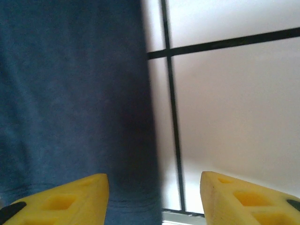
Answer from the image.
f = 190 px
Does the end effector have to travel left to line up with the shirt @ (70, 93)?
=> Yes.
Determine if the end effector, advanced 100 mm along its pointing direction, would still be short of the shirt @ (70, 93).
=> No.
